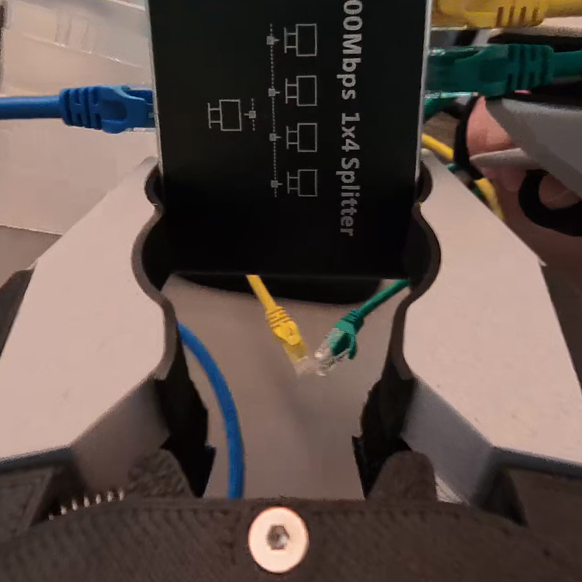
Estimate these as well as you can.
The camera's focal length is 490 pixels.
Which is the closer of the two, point x=439, y=348 or point x=338, y=94? -> point x=439, y=348
Give an estimate of the distance between point x=338, y=94 and the switch @ x=294, y=94. Use centimetres. -> about 1.0cm
Tell me the distance from the viewpoint to the switch @ x=294, y=94. Use centimetres. -> about 10.2cm
What's the depth to point x=215, y=322 (centimetres)? -> about 32.7cm
So how far away from us is point x=347, y=232 in this picture (centimetres)? -> about 11.8cm
